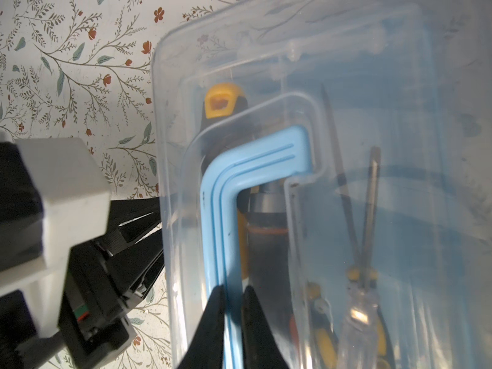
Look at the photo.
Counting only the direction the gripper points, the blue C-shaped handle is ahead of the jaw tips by 2.4 cm.
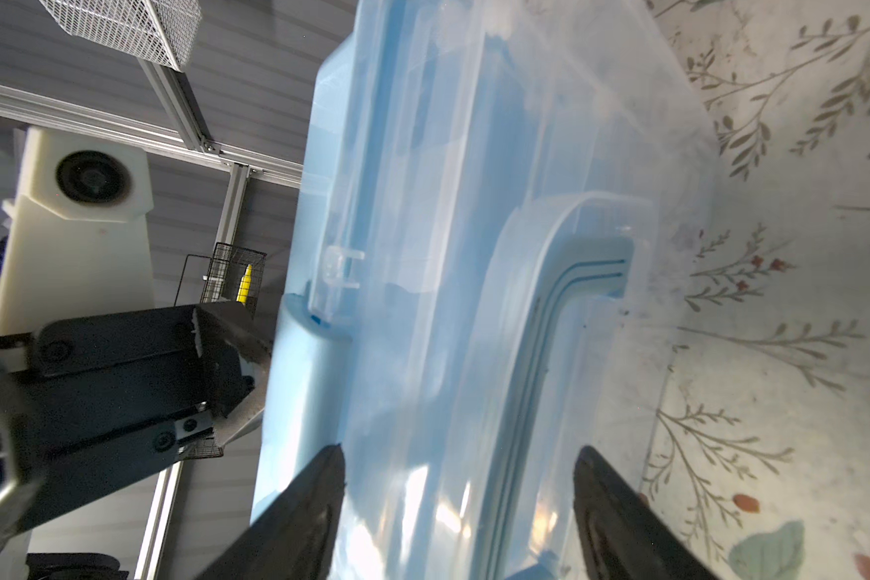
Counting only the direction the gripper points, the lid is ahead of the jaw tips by 3.2 cm.
